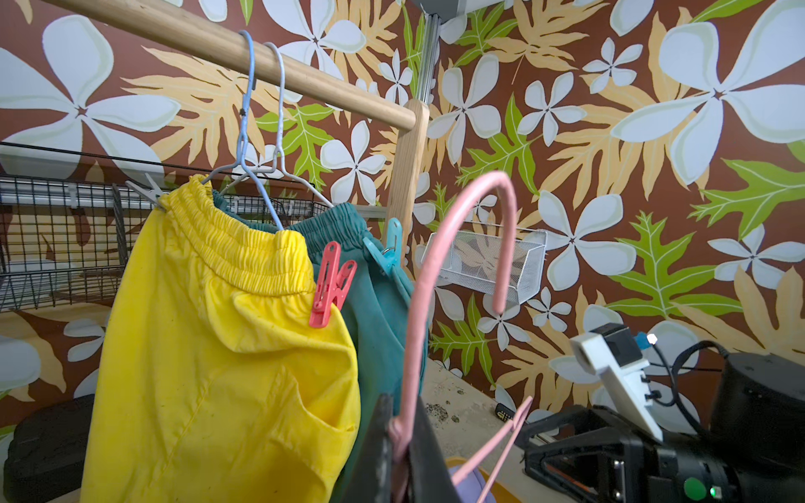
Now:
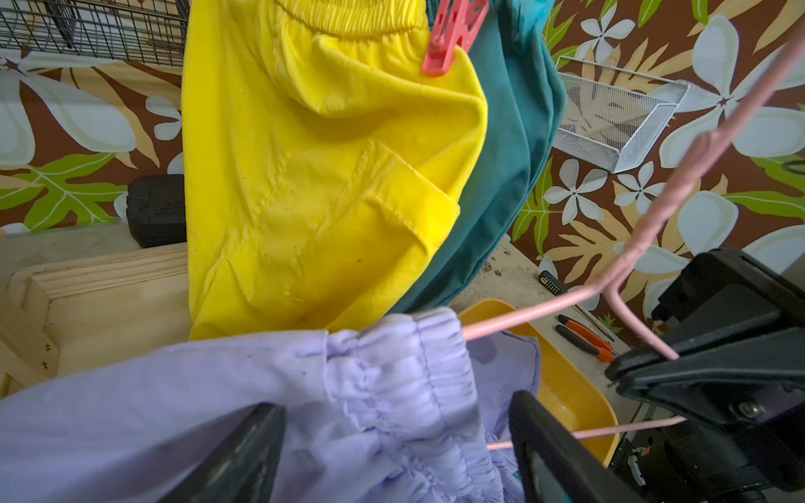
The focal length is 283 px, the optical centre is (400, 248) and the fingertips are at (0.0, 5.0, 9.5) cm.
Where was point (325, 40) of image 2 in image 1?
[239, 297]
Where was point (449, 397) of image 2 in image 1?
out of view
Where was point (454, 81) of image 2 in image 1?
[332, 333]
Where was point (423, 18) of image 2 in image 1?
[310, 283]
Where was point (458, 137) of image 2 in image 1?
[338, 376]
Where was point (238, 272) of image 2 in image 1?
out of view
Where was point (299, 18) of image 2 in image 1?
[220, 276]
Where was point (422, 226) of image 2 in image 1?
[318, 462]
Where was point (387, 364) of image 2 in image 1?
out of view
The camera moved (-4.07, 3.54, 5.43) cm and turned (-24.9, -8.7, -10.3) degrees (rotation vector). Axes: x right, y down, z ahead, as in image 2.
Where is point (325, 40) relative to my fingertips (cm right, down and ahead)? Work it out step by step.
Match in image 1: (239, 297)
Lens distortion: small, but non-square pixels can throw off triangulation
Estimated depth ≈ 17.0 cm
Right of the camera ≈ -4.5 cm
Down from the camera ≈ -11.8 cm
Offset = (right, down, depth) - fingertips = (-4.5, -11.8, 17.0) - (0.0, 5.0, 9.5) = (-4.5, -16.8, 7.5) cm
Would the fingertips close on that exact spot? no
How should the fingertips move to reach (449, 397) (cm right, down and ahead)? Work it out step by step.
Match in image 1: out of view, so can't triangulate
Estimated depth ≈ 8.8 cm
Right of the camera ≈ 1.5 cm
Down from the camera ≈ 4.3 cm
Offset = (right, down, depth) - fingertips = (1.5, 4.3, 8.8) - (0.0, 5.0, 9.5) = (1.5, -0.7, -0.7) cm
Would the fingertips close on that exact spot? maybe
